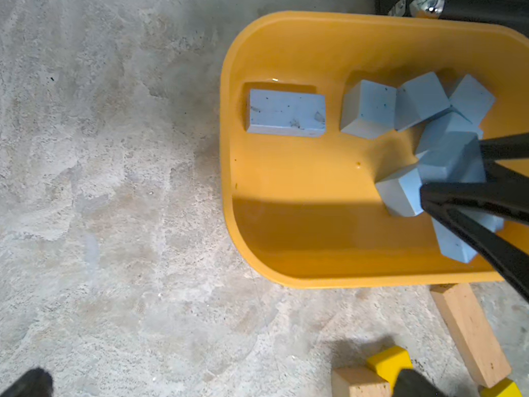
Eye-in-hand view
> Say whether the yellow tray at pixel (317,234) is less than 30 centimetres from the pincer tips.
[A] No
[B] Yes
B
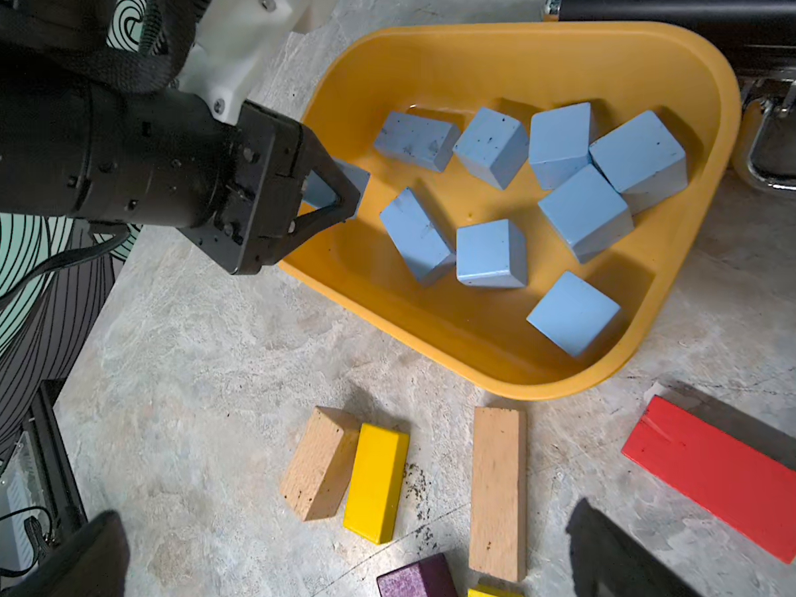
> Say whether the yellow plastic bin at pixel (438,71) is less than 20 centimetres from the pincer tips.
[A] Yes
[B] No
B
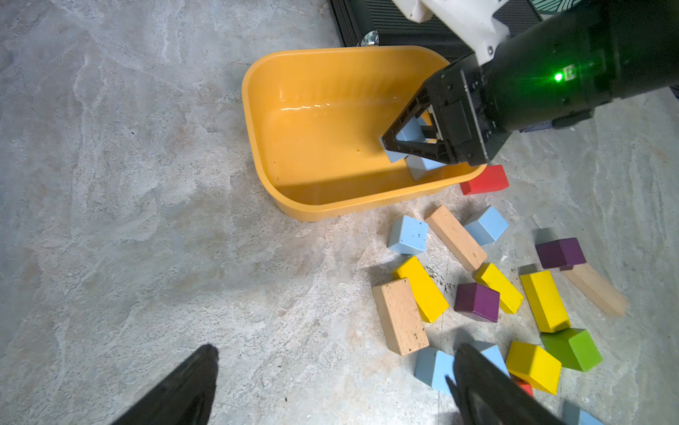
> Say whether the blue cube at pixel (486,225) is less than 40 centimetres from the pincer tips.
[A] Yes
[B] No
A
